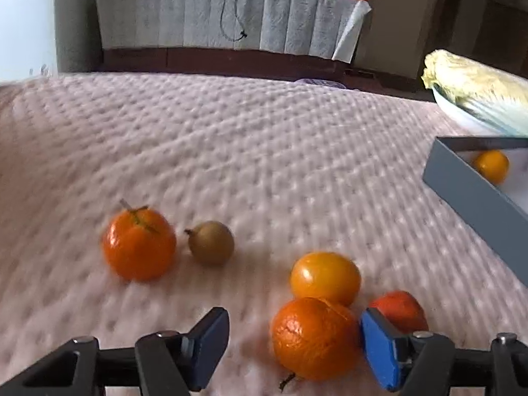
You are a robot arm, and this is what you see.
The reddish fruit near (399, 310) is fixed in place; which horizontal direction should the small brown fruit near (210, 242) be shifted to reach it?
right

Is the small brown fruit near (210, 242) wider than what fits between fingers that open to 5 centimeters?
No.

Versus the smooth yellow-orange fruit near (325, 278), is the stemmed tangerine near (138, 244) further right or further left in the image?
left

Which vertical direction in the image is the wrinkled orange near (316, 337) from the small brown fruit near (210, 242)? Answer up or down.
down

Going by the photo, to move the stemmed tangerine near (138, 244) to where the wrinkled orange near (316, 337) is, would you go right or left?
right

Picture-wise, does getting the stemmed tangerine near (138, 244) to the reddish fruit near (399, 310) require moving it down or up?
down

